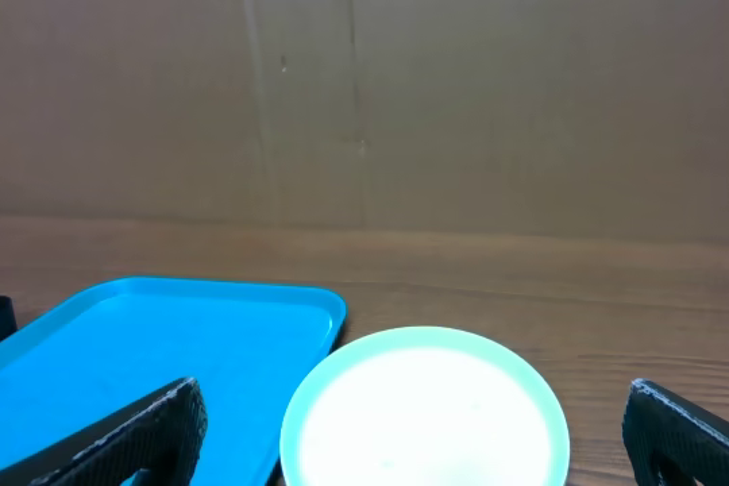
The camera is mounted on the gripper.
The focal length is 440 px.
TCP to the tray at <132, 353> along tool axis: 24.7cm
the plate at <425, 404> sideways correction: 0.9cm right
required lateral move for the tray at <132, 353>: left
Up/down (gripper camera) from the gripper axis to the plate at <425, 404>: down
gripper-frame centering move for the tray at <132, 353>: 25.8cm left and 18.8cm down
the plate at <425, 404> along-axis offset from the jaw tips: 17.2cm
